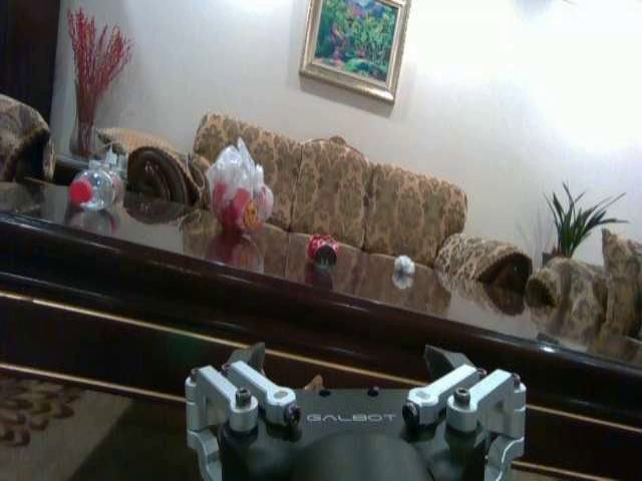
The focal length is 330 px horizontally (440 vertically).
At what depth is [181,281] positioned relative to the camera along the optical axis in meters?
0.531

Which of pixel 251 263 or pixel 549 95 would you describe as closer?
pixel 251 263

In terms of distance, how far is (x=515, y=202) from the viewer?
2766mm

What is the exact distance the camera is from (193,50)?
2.467 metres

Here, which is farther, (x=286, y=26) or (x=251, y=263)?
(x=286, y=26)

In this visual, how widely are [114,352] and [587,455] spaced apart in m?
0.924

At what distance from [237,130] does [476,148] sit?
1924mm

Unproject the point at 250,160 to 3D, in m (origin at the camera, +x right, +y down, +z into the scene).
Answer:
(-0.194, -0.165, 0.851)

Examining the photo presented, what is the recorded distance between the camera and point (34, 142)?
1204 millimetres

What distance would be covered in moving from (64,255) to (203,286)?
217 millimetres

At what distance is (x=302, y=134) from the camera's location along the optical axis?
2589 mm

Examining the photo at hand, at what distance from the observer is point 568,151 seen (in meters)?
2.761

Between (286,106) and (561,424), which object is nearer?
(561,424)

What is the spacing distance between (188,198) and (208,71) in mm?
1136

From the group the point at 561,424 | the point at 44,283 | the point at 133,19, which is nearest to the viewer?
the point at 44,283

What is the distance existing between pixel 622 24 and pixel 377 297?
11.353ft

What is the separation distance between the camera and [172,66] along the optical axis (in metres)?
2.462

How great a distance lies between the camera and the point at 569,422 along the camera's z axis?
653 mm

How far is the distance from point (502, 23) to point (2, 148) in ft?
10.327

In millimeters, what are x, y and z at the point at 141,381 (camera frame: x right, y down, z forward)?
(-318, 178, 563)

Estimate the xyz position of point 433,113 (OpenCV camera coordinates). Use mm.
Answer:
(889, -804, 2654)

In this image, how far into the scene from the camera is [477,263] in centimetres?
186.3

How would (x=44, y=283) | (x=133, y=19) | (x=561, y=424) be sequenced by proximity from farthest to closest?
1. (x=133, y=19)
2. (x=561, y=424)
3. (x=44, y=283)
